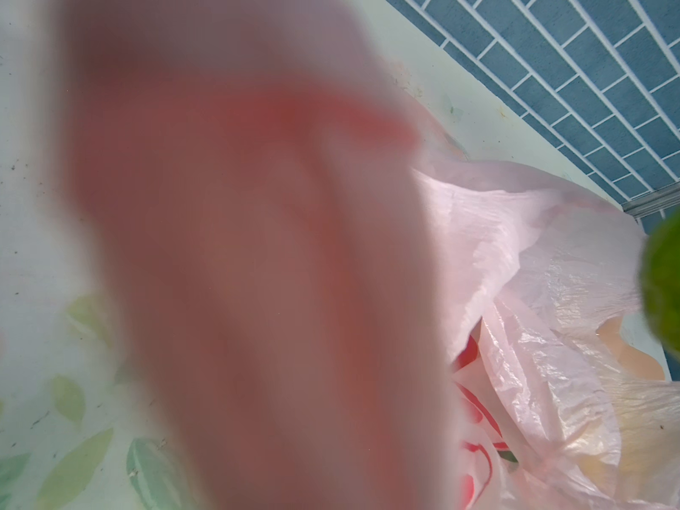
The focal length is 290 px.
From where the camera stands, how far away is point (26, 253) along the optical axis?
0.511 ft

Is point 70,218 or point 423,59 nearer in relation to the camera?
point 70,218

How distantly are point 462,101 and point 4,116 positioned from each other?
0.506 metres

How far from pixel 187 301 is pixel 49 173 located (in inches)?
4.16

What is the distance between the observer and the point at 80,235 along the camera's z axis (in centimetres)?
17.1

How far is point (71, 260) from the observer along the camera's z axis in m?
0.164

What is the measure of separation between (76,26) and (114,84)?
0.145ft

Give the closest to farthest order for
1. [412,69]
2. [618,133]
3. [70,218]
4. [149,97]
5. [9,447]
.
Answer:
[9,447] → [70,218] → [149,97] → [412,69] → [618,133]

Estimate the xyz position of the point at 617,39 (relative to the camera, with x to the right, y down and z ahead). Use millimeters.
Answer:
(435, -313, 479)

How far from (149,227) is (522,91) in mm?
652

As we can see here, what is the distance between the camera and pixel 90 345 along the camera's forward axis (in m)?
0.155

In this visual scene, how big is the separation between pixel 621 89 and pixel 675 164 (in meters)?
0.272

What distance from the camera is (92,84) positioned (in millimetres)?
205

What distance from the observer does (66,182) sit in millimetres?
177

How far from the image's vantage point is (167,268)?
0.186 m

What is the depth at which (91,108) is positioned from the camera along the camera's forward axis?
19.9cm

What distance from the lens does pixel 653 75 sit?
512mm

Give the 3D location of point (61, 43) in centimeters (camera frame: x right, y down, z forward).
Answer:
(-18.8, -13.4, 20.4)

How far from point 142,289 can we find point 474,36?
0.589 m

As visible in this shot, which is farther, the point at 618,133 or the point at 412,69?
the point at 618,133

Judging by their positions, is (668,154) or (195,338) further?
(668,154)

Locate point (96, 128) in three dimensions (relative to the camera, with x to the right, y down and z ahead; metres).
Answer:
(-0.162, -0.078, 0.196)

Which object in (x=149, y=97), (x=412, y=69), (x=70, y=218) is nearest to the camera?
(x=70, y=218)
